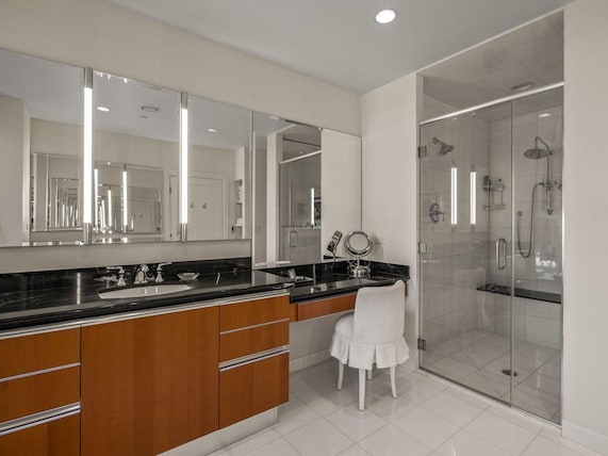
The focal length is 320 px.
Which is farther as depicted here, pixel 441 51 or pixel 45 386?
pixel 441 51

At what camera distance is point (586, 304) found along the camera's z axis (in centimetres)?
189

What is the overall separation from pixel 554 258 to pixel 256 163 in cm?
233

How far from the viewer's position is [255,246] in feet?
8.97

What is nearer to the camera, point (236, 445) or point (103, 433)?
point (103, 433)

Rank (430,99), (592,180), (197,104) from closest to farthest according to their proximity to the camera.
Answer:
(592,180) < (197,104) < (430,99)

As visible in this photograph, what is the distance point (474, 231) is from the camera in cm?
276

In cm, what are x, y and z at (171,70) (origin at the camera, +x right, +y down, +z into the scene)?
(-92, -110, 231)

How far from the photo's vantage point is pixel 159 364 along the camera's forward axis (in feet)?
5.53

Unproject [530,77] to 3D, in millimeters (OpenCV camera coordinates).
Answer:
(2061, -1369, 2870)

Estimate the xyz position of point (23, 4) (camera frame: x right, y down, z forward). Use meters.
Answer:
(-1.54, -1.23, 1.84)

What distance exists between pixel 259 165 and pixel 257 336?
1.41 metres

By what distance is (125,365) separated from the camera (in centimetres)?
159

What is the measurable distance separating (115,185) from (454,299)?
294 centimetres

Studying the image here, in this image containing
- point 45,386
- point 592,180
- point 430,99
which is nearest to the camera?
point 45,386

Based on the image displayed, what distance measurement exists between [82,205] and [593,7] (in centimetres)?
329

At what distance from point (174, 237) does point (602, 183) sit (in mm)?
2747

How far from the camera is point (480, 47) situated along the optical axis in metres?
2.44

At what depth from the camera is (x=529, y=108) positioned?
2.26m

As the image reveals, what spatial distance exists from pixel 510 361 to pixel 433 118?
2084 mm

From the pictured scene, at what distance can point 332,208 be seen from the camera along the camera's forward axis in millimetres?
3220

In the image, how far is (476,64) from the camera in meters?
2.68
